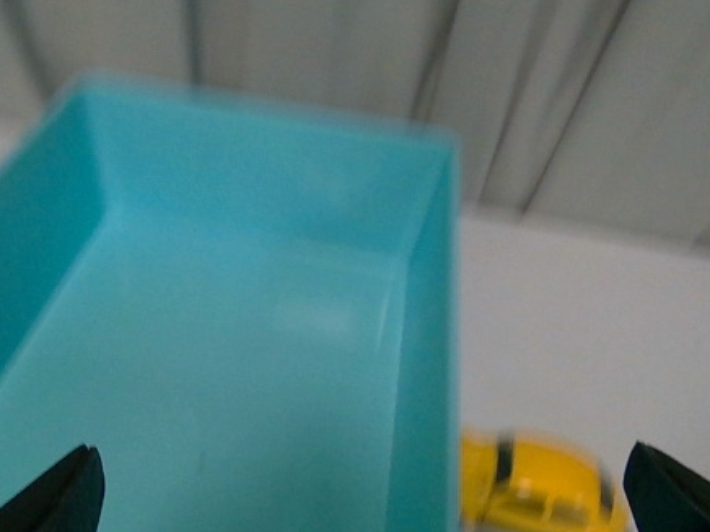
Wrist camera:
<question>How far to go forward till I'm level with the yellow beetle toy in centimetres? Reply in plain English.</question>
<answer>Still 13.9 cm.</answer>
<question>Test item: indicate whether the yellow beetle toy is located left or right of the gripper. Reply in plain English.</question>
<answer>Right, no doubt.</answer>
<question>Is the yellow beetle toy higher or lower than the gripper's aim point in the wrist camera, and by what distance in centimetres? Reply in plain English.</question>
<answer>Roughly 15.4 cm down.</answer>
